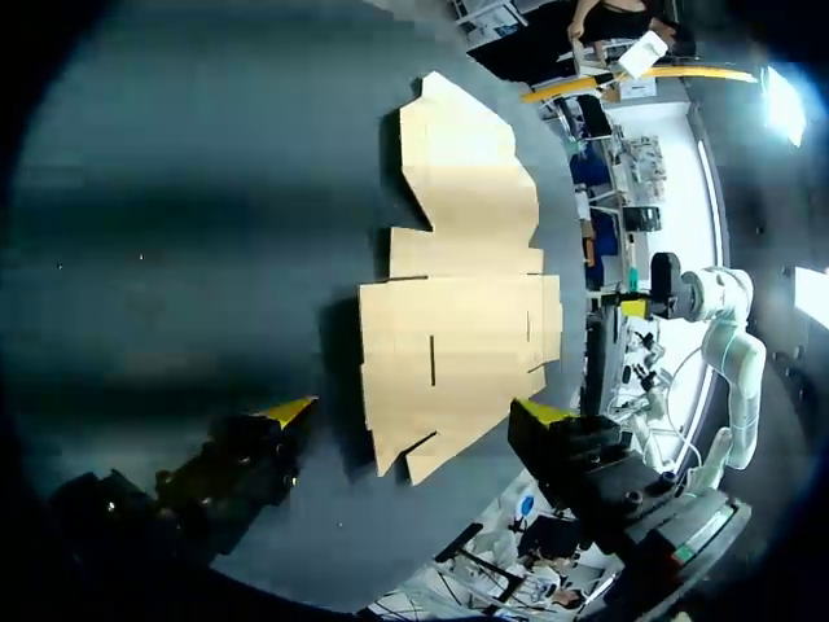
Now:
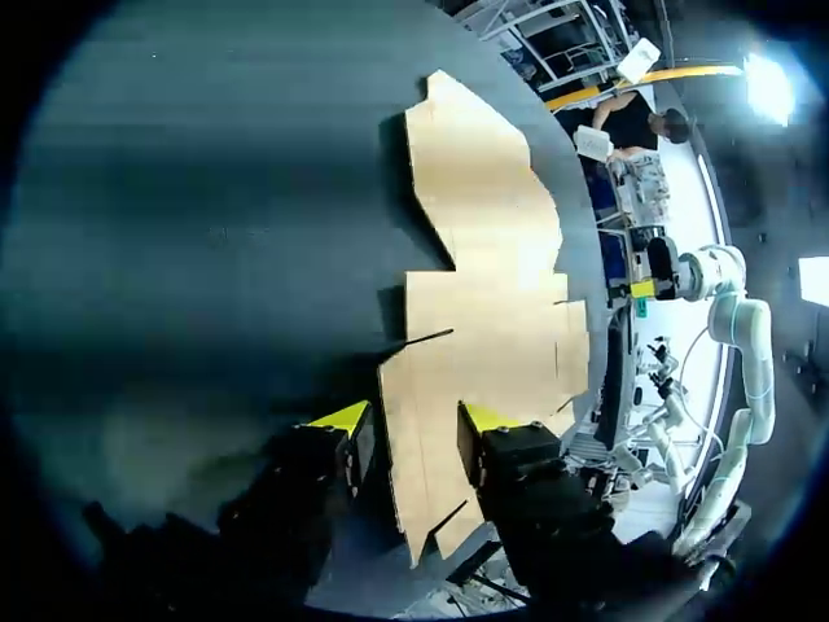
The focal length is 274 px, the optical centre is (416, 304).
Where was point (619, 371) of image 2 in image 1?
[603, 359]
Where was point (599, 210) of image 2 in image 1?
[592, 187]
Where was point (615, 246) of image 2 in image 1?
[608, 224]
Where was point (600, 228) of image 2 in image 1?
[593, 205]
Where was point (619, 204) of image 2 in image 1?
[614, 182]
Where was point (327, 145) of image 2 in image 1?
[245, 336]
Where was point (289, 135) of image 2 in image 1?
[209, 340]
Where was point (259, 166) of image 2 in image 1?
[197, 381]
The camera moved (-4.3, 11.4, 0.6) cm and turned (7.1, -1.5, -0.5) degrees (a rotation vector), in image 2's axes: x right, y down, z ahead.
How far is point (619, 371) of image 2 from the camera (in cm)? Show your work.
Match in image 1: (603, 359)
Lens distortion: too large to triangulate
Estimated depth ≈ 102.4 cm
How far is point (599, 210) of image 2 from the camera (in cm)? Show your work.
Match in image 1: (592, 187)
Lens distortion: too large to triangulate
Estimated depth ≈ 338.4 cm
